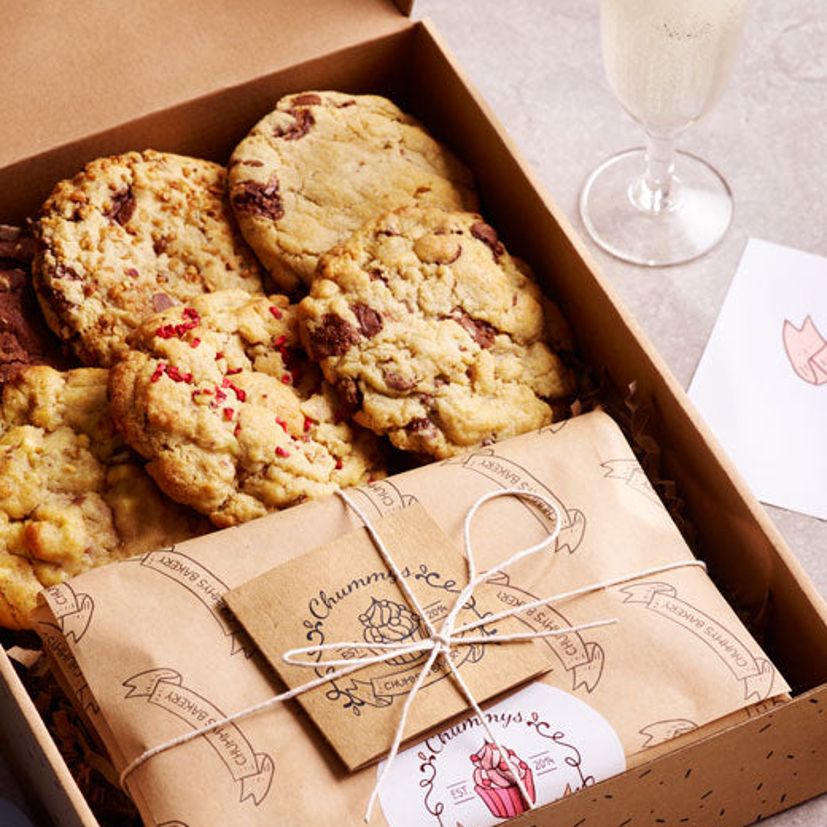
Tell me how far into the scene the paper gift tag sits, measured from the camera. Somewhere near 0.815 meters.
distance camera the brown paper wrapped package 0.798 meters or so.
Calculate the distance from the brown paper wrapped package at (275, 764) to the paper gift tag at (376, 627). roughly 0.054 meters
From the camera, how far is the white string? Around 0.811 meters.
